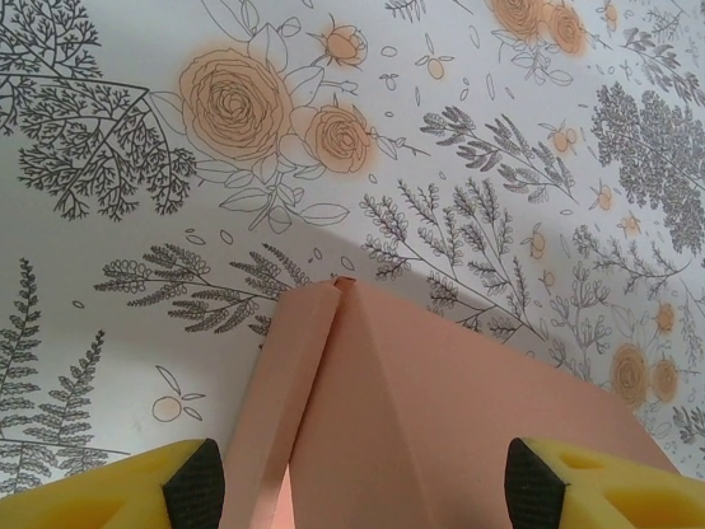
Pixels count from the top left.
Input: Is the surface at (75,92) further away from the camera than the surface at (334,419)?
Output: yes
Input: Measure the surface at (192,235) to the surface at (68,168), straight line. No need to be exact.
Output: about 4 centimetres
Input: Please tell me the depth of the surface at (68,168) as seen from the camera. No need to be exact.
Output: about 14 centimetres
Input: Give me the difference in range between the surface at (192,235) and the surface at (368,424), the first being farther. No need to be exact.
Output: about 5 centimetres
Input: What's the range from the camera to the surface at (294,462)? No need to be exact.
Output: about 13 centimetres
Input: distance camera the surface at (381,38)
No need to be exact.
Output: about 21 centimetres
Input: Using depth, how far is the surface at (368,424) from the surface at (294,462)? No need to be exact.
Output: about 3 centimetres
